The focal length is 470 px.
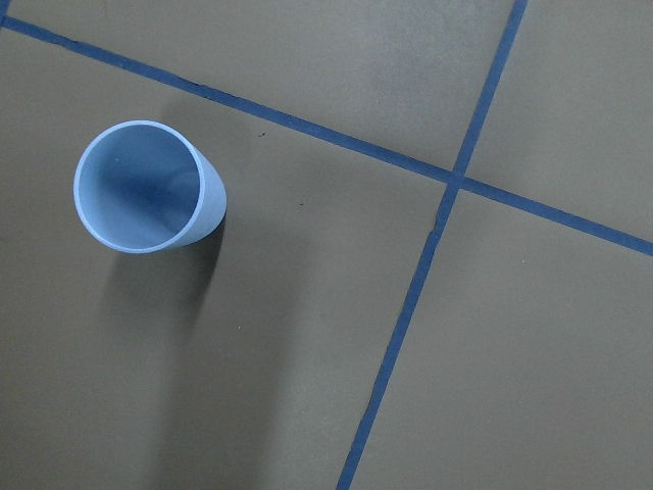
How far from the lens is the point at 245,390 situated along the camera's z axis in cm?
38.1

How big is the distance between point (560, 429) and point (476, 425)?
66 millimetres

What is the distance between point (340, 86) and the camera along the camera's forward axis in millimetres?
381

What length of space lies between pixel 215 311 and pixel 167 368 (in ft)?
0.20

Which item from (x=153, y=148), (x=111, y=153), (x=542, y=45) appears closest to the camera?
(x=111, y=153)

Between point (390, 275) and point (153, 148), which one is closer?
point (153, 148)

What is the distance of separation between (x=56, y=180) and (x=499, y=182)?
1.180 ft

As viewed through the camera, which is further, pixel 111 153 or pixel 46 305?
pixel 46 305

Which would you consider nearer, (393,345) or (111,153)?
(111,153)

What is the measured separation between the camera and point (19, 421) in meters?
0.39

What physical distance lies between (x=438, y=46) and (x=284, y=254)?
0.684 ft

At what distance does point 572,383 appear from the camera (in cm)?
37.4

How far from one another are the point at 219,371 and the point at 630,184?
0.36m

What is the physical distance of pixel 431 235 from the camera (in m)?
0.38

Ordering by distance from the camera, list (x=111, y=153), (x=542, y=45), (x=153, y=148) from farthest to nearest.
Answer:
(x=542, y=45)
(x=153, y=148)
(x=111, y=153)

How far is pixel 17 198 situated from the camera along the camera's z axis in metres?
0.39

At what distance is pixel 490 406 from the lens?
375 millimetres

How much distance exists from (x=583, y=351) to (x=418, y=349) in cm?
13.0

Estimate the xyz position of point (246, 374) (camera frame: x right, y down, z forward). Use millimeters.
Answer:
(-66, 106, 381)

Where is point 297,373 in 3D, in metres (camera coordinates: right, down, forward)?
(-0.024, 0.104, 0.380)

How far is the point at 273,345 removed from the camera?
0.38 metres

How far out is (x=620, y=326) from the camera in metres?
0.37

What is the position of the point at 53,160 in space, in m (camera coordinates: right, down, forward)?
(-0.225, -0.068, 0.387)
